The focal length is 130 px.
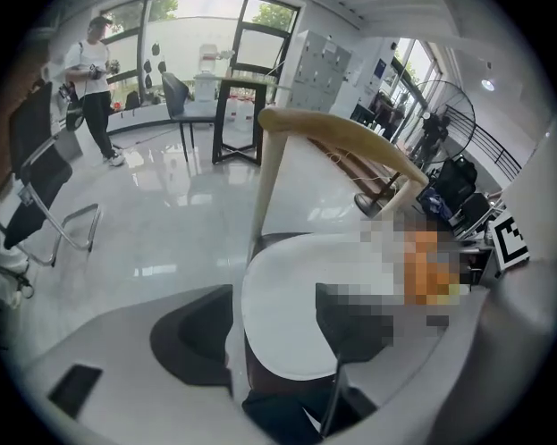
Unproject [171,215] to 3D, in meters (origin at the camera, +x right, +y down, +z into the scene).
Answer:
(-0.819, -0.045, 0.885)

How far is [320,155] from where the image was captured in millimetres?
2325

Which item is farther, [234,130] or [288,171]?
[234,130]

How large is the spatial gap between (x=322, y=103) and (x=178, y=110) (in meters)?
2.78

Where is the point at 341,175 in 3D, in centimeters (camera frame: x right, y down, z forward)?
(99.3, -73.9, 198.4)

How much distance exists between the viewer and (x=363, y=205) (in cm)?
155.8

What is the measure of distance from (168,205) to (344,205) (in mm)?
1745

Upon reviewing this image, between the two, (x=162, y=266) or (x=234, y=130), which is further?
(x=234, y=130)

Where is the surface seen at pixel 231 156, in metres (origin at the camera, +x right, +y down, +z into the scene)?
(-0.571, -0.790, 1.494)

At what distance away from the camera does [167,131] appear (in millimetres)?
1793

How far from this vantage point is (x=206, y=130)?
6.495 feet

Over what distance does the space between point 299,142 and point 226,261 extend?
2.64m

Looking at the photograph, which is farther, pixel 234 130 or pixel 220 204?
pixel 234 130

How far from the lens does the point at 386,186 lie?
4.542ft

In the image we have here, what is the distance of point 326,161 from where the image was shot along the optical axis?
222.6 centimetres

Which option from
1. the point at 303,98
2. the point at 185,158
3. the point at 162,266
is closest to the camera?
the point at 162,266

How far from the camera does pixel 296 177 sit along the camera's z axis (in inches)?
62.21

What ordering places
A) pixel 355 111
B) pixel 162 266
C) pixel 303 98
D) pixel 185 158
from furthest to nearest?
pixel 355 111, pixel 303 98, pixel 185 158, pixel 162 266

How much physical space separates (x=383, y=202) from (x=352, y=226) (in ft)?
3.68

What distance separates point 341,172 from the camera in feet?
6.84

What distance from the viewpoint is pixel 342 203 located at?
1.50 metres

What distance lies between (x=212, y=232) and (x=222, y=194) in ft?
1.31

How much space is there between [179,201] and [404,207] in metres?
1.37
